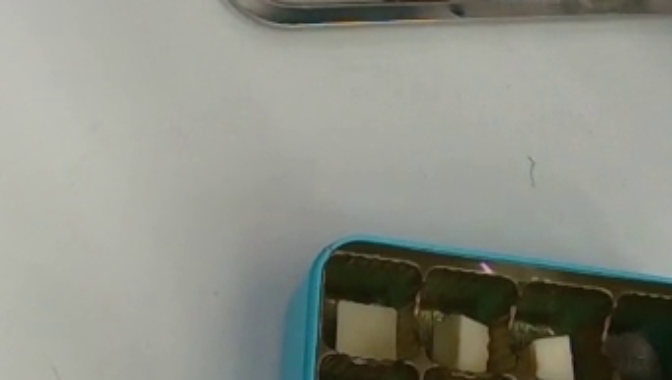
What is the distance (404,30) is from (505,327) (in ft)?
0.581

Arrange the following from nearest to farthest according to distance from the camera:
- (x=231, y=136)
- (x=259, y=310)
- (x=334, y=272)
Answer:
(x=334, y=272)
(x=259, y=310)
(x=231, y=136)

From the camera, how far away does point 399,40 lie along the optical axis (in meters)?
0.469

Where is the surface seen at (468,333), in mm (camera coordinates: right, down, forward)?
(57, 64, 377)

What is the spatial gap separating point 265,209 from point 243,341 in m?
0.067

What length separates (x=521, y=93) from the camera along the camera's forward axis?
47.2 centimetres

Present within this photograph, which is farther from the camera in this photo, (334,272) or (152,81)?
(152,81)

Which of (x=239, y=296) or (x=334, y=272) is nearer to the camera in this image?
(x=334, y=272)

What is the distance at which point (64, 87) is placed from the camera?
414 mm

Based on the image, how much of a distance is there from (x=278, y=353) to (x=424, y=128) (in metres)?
0.143

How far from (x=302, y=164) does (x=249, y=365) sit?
0.105 metres

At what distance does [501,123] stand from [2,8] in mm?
261

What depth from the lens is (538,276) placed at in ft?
1.217

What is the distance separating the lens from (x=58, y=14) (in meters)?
0.429

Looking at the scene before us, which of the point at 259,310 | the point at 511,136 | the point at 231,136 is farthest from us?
the point at 511,136

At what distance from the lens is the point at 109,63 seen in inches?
16.72

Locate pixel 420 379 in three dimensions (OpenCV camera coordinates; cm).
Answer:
(3.6, 8.2, 36.5)

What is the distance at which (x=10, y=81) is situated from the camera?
40.9 cm

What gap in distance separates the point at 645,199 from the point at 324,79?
17.8 centimetres

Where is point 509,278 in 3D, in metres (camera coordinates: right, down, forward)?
(0.072, 0.038, 0.369)

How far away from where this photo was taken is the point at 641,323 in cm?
38.2

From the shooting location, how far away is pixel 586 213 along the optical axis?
0.451 m

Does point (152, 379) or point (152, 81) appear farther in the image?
point (152, 81)
